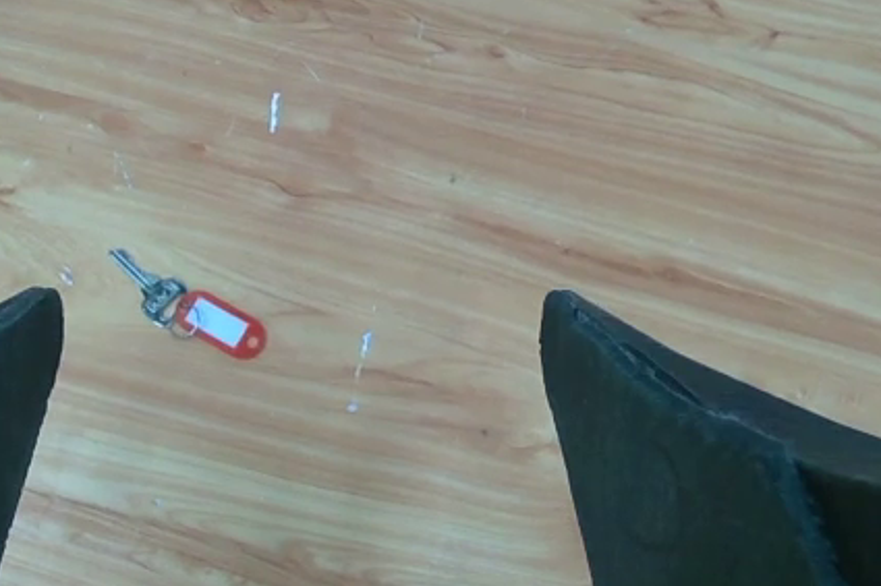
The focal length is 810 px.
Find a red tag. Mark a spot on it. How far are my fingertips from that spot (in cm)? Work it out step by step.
Where the fingertips would meet: pixel (296, 309), depth ≈ 14.9 cm
Red tag: pixel (206, 317), depth ≈ 40.9 cm
Forward = object depth - fingertip depth = 40.9 - 14.9 = 26.0 cm
Right of the fingertips ≈ -5.7 cm
Down from the fingertips ≈ 3.8 cm
Distance = sqrt(forward^2 + right^2 + down^2) = sqrt(26.0^2 + (-5.7)^2 + 3.8^2) = 26.9 cm
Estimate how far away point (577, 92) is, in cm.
46.7
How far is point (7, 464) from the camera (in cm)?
12.5
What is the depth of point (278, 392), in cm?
39.6
